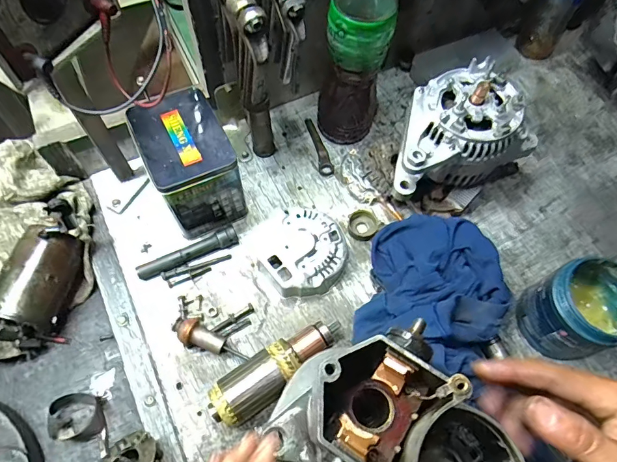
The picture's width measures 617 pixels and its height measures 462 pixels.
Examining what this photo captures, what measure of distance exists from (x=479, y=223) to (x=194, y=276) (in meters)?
0.387

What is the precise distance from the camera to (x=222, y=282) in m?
0.524

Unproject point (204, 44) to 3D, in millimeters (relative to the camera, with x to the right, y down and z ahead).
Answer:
(-123, -221, 497)

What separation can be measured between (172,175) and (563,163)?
0.554 meters

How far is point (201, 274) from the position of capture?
527 mm

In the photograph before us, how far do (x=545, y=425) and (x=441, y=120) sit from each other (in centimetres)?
33.2

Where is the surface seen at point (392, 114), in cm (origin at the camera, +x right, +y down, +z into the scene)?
(13.0, -18.2, 65.3)

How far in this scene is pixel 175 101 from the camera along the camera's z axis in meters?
0.493

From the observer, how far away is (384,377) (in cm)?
23.3

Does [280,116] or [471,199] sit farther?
[280,116]

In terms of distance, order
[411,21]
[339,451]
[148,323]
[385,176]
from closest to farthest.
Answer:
1. [339,451]
2. [148,323]
3. [385,176]
4. [411,21]

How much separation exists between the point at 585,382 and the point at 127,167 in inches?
21.64

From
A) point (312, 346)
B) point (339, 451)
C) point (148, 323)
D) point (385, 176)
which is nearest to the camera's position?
point (339, 451)

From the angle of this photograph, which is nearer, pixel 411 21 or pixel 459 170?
pixel 459 170

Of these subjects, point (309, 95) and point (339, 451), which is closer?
point (339, 451)

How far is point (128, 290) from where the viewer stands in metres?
0.518

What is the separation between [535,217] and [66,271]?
61.5cm

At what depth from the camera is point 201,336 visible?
0.464 m

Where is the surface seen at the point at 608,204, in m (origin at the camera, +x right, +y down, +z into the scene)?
(0.425, -0.037, 0.595)

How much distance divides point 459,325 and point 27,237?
50.7cm

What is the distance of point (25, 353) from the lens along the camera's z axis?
489mm

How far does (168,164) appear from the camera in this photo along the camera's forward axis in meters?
0.443

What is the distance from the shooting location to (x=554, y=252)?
0.560 meters
